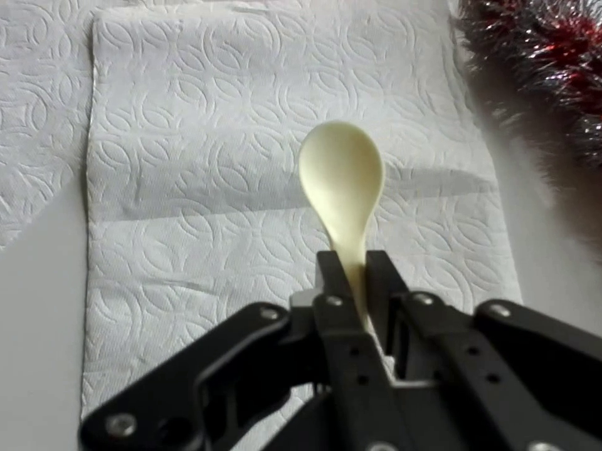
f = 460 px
Q1. The paper towel located at 218,181 nearer to the lens than the spoon located at 340,168?
A1. no

Q2. Camera-to-spot at pixel 277,213 range in cm? Digits only.
A2. 31.5

Q3. Check if the spot at pixel 416,329 is closer to camera than the spot at pixel 86,246.
A3. yes

Q4. depth of the spot at pixel 537,163
(in cm) Digits only.
A4. 34.6

Q5. Give me the range from the camera to the spot at pixel 527,81. (in cm) Digits only.
A5. 35.7

Q6. Need depth of the spot at pixel 39,165 from the camera. (in cm) Digits only.
A6. 30.9

